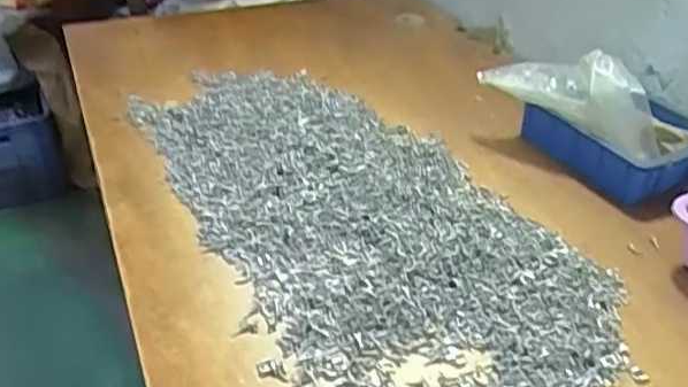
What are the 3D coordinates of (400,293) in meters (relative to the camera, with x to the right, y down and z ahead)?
(0.063, 0.111, 0.724)

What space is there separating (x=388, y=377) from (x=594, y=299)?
0.825ft

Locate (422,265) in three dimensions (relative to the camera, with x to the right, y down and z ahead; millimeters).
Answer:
(91, 84, 753)

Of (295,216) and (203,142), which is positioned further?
(203,142)

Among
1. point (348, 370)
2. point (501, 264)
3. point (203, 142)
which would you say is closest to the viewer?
point (348, 370)

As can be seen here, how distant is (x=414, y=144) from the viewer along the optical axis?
3.173 ft

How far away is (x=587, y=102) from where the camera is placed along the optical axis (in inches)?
34.63

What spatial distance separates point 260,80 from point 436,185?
504 millimetres

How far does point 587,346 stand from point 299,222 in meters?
0.374

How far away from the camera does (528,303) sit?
71.0cm

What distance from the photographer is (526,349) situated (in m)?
0.658

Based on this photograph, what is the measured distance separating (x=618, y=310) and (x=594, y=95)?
0.993ft

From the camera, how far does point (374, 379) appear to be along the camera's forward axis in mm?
641

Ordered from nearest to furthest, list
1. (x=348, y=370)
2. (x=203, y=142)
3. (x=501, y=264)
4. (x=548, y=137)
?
(x=348, y=370) < (x=501, y=264) < (x=548, y=137) < (x=203, y=142)

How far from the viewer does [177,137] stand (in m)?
1.112

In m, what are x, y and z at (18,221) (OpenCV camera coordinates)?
(-1.203, 0.102, 2.440)

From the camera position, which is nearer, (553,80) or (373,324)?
(373,324)

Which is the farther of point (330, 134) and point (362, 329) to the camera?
point (330, 134)

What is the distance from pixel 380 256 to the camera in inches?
30.62

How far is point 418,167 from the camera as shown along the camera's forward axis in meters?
0.919

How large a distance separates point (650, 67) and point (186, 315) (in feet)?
2.404

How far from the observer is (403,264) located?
76.1 centimetres

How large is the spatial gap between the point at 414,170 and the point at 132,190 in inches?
16.75
